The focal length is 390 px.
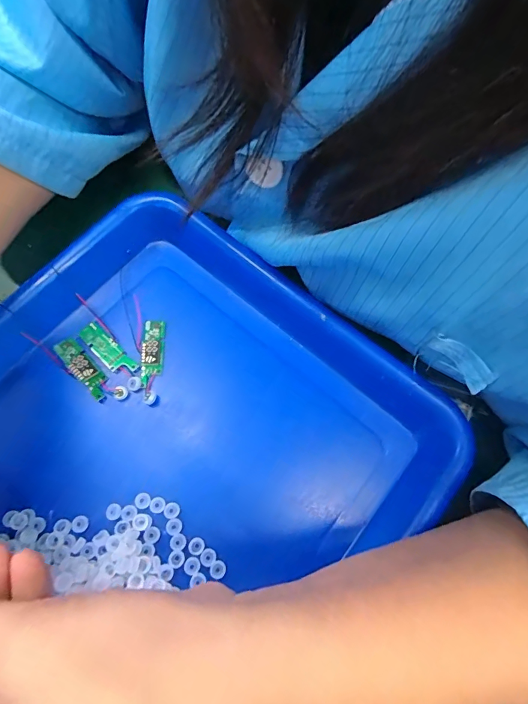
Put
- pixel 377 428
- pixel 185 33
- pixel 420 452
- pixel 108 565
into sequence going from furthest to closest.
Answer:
pixel 377 428
pixel 420 452
pixel 108 565
pixel 185 33

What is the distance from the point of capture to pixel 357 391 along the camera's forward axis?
24.9 cm

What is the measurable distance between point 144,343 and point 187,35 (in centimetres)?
15.2

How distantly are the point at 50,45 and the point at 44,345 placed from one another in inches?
6.22

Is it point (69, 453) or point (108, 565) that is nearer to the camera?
point (108, 565)

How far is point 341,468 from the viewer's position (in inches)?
9.34

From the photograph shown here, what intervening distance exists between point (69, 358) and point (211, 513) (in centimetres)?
13.0

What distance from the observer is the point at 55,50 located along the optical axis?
20.0 centimetres

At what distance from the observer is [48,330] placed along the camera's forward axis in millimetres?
236

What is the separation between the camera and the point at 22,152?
201 millimetres

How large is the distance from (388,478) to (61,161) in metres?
0.26

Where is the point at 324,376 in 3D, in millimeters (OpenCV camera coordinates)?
(41, 17, 263)

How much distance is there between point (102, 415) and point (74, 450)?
2.7 cm

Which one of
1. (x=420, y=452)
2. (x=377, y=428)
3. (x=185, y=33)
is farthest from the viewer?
(x=377, y=428)

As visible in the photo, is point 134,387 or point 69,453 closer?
point 134,387

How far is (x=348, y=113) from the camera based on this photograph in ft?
0.47

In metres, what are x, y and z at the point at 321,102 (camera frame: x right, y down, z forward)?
(0.021, -0.093, 0.146)

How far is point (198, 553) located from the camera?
19.8 centimetres

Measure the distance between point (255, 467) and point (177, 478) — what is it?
0.172ft

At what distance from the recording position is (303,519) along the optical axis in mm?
237

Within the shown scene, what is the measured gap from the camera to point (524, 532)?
0.498ft

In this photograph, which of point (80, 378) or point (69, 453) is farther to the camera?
point (69, 453)

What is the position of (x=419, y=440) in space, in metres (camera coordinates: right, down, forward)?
(0.086, 0.049, 0.215)
